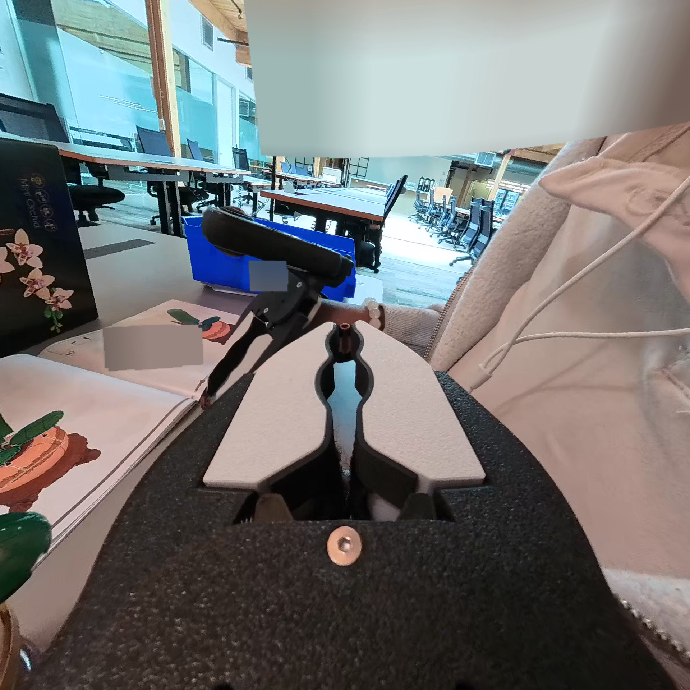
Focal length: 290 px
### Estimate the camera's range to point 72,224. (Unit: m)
It's about 0.316 m away.

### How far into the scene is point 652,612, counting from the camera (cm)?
About 11.3 cm from the camera.

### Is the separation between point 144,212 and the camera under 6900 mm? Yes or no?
yes

